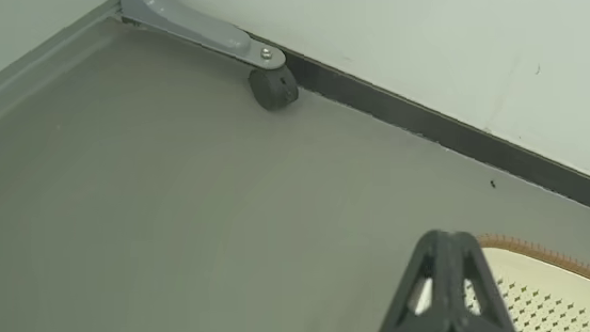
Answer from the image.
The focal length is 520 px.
1. From the camera, how far is the spot at [372, 170]?
26 inches
2. Can you tell how far the spot at [565, 231] is from the camera?
24 inches
3. Tell me the distance from the camera to the spot at [273, 133].
27 inches
4. Determine whether the spot at [152, 58] is located at a distance greater than 10 inches from the camera.
yes
5. the depth at the spot at [62, 22]?
26 inches
6. Tell me the distance from the viewpoint to the spot at [490, 131].
26 inches
7. Depth estimate for the spot at [216, 203], please.
24 inches
